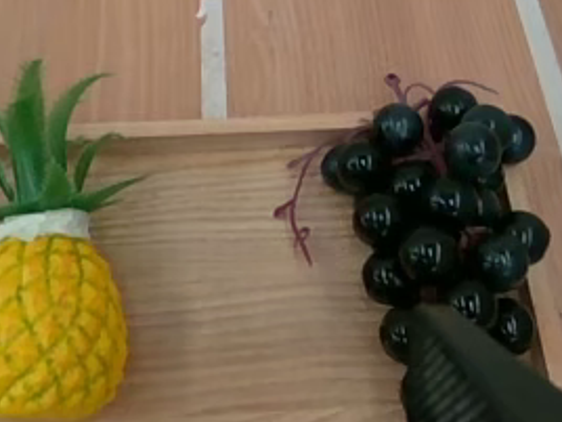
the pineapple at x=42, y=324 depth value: 276 mm
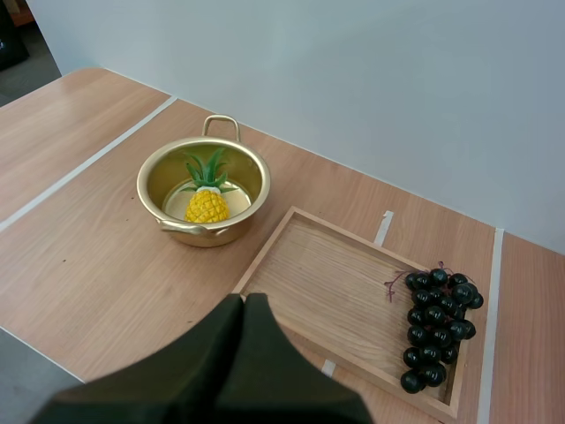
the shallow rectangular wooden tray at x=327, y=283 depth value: 433 mm
